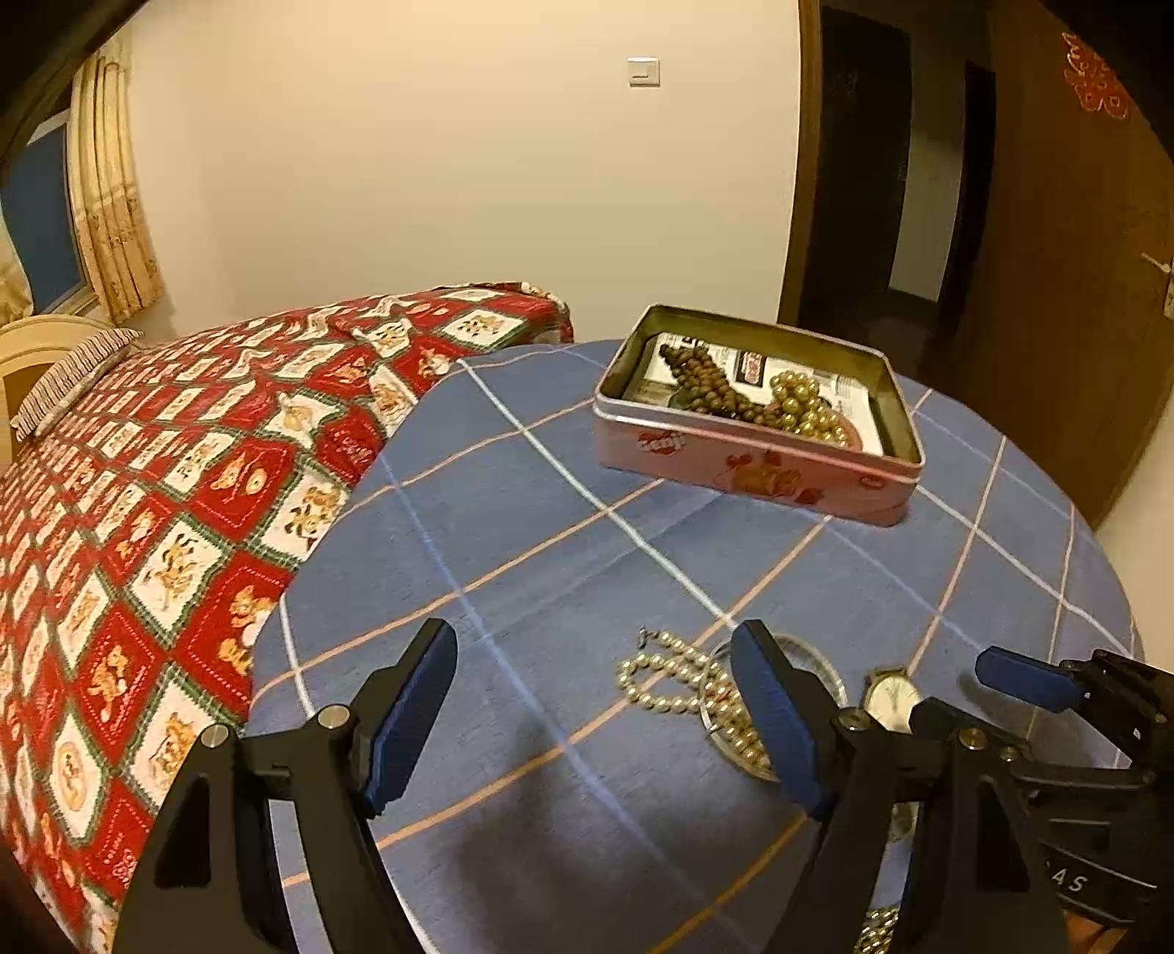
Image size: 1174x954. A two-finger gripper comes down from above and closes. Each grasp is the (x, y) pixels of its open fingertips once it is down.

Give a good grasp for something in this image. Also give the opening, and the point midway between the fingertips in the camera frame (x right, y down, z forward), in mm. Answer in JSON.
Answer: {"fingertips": [[585, 386], [653, 396]], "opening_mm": 48, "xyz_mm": [18, -78, 302]}

